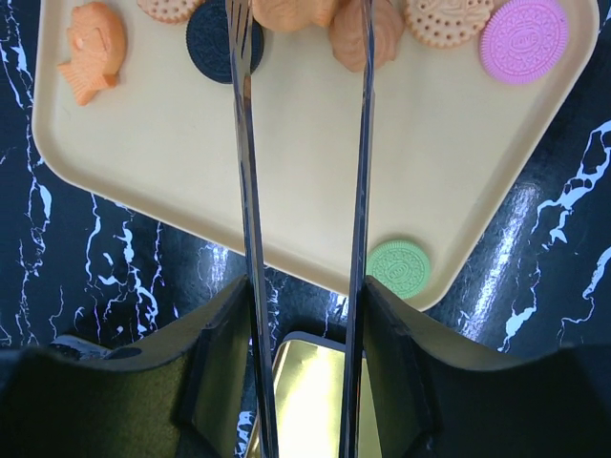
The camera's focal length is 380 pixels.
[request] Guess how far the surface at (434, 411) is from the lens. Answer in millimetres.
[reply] 62
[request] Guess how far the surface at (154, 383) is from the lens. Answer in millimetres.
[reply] 55
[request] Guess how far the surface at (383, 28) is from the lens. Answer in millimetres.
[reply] 205
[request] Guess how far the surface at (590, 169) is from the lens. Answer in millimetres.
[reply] 229
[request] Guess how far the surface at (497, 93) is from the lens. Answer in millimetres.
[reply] 218
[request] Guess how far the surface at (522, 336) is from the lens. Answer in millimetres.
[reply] 276
